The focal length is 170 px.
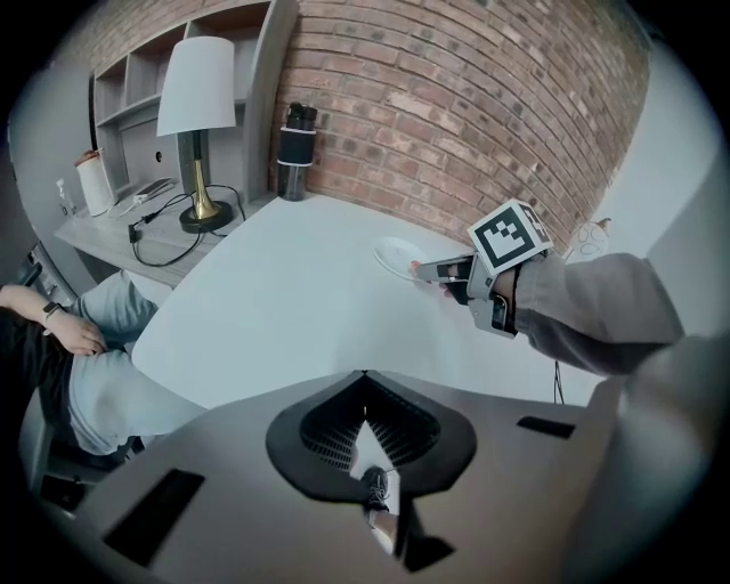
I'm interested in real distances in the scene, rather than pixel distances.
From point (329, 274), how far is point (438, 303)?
0.215 metres

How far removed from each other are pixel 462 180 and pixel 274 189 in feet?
2.053

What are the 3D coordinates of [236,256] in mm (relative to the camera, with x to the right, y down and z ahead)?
(-215, -56, 253)

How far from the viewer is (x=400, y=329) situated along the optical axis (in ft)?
0.833

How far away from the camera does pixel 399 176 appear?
1.563ft

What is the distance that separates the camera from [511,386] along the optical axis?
232 mm

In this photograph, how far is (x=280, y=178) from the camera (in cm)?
39.3

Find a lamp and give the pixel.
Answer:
(195, 124)

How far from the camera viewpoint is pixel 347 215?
0.471m

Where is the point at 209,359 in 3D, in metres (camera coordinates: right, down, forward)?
(-0.170, 0.079, 0.145)

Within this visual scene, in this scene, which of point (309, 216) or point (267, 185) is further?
point (267, 185)

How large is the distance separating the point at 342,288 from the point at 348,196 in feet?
1.308

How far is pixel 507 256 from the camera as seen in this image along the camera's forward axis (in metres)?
0.154

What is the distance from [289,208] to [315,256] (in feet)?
0.685

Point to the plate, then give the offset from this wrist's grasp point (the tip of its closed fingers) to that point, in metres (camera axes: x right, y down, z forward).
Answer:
[399, 253], offset (0.078, -0.136, 0.285)

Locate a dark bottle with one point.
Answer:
(295, 149)

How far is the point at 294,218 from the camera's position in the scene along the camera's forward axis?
38.3 centimetres

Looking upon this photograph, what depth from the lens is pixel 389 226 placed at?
1.645 ft

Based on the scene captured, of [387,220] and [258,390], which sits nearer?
[258,390]

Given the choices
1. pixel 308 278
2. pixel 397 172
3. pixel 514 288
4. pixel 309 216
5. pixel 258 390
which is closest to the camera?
pixel 258 390
